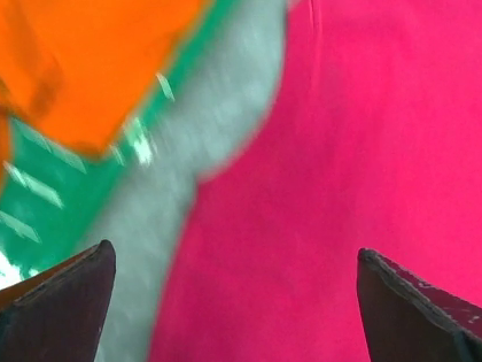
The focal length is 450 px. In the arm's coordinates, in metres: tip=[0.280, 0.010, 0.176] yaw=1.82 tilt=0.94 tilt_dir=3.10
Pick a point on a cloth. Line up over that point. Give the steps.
Cloth: pixel (438, 136)
Where the gripper would land: (156, 230)
Error right in the image ≈ 0.233 m
Error up in the image ≈ 0.078 m
Image right, in the arm's axes = (cos(yaw), sin(yaw)) = (cos(1.82), sin(1.82)) = (-0.247, 0.969)
Image up, in the arm's axes = (-sin(yaw), cos(yaw)) = (-0.969, -0.247)
Move = error right · image right + error up · image up = 0.233 · (-0.247, 0.969) + 0.078 · (-0.969, -0.247) = (-0.133, 0.207) m
Target = tip + move = (0.280, 0.010) + (-0.133, 0.207) = (0.147, 0.217) m
Length of the move = √((-0.133)² + 0.207²) = 0.246 m
Lined up before moving (within 0.02 m)? 0.246 ≥ 0.02, so no
